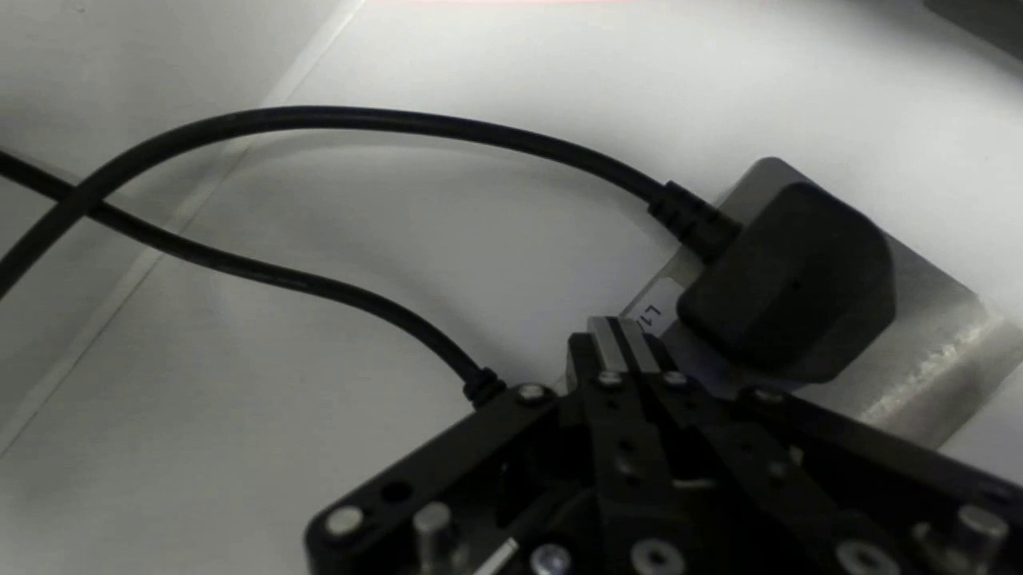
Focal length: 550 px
(1) Before I do anything, I need to know how wide the black plug is.
a) 1.0cm
b) 2.2cm
c) 4.9cm
Solution: c)
(2) How far is the black plug from where the picture was taken?
a) 13.9cm
b) 25.0cm
c) 44.9cm
d) 80.6cm
Solution: a)
